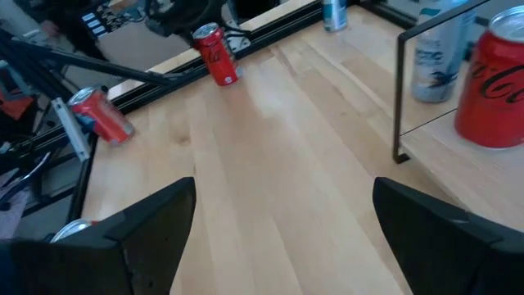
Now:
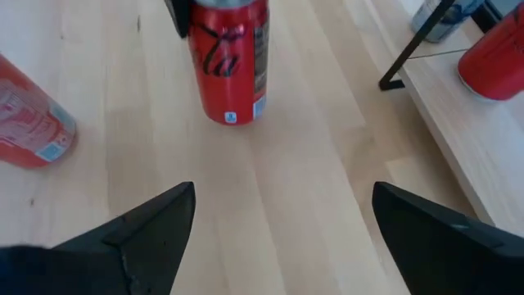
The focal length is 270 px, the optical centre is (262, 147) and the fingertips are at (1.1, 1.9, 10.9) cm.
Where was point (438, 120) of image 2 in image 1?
[442, 177]
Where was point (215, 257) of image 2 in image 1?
out of view
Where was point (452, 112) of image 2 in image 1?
[458, 168]
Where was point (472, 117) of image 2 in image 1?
[484, 168]
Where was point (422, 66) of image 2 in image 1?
[417, 135]
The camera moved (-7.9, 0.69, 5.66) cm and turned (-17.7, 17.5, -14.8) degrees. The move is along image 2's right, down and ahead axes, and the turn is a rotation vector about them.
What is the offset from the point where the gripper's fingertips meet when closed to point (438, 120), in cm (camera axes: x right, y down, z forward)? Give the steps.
Same point in image 1: (442, 177)
Lens distortion: small
Corrected for the turn = (442, 177) rotated by (17.7, -17.5, 14.8) degrees = (339, 124)
Shift in x = 339 - 438 = -99 px
Pixels from centre = 339 - 262 = 77 px
Depth = (focal length * move right - pixels from centre * move ahead) / shift = (270 * (-7.9) - 77 * 5.66) / (-99) = (-2133 - 435.82) / (-99) = -2568.82 / (-99) = 25.9 cm
Right of the camera ~ 17.1 cm
Down from the camera ~ -2.6 cm
From the fingertips = (right, down, depth) - fingertips = (17.1, -2.6, 25.9) - (1.1, 1.9, 10.9) = (16.0, -4.5, 15.0) cm
Between the fingers? no
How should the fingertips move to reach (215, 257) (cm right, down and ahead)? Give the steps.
Same point in image 1: out of view, so can't triangulate
Estimated depth ~ 23.9 cm
Right of the camera = (x - centre x) * depth / focal length = (215 - 262) * 23.9 / 270 = -4.2 cm
Down from the camera = (y - centre y) * depth / focal length = (257 - 147) * 23.9 / 270 = 9.7 cm
From the fingertips = (right, down, depth) - fingertips = (-4.2, 9.7, 23.9) - (1.1, 1.9, 10.9) = (-5.3, 7.8, 13.0) cm
Between the fingers? no
